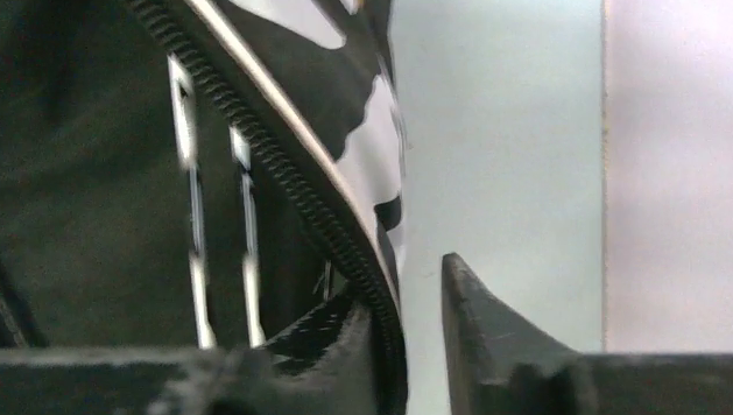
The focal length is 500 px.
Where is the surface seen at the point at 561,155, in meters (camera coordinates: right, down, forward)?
(0.192, -0.051, 0.477)

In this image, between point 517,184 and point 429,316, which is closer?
point 429,316

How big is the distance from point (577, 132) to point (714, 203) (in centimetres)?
14.2

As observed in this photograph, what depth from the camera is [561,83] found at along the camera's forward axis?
1.526ft

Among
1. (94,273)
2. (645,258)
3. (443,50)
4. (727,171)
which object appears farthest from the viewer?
(645,258)

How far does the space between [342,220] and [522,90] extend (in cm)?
38.6

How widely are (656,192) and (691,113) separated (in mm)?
85

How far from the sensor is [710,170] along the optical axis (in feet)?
1.433

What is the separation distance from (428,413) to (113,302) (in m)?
0.262

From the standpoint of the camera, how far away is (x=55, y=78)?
0.260 m

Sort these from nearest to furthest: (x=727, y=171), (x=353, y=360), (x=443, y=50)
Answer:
(x=353, y=360) → (x=443, y=50) → (x=727, y=171)

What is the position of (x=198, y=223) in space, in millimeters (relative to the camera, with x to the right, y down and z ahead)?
(-93, 9, 290)

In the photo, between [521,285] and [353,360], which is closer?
[353,360]

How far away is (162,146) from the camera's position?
27.9cm

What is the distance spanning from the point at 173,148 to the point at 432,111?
19.5 cm

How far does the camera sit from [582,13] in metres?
0.470

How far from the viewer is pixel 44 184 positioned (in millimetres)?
265

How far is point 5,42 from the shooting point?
247 mm

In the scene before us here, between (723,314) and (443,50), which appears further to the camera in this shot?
(723,314)

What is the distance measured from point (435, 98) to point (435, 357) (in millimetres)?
212

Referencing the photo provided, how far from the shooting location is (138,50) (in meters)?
0.270

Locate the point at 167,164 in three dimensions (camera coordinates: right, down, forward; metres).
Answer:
(-0.107, -0.023, 0.282)

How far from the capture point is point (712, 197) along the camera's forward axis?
0.439 meters
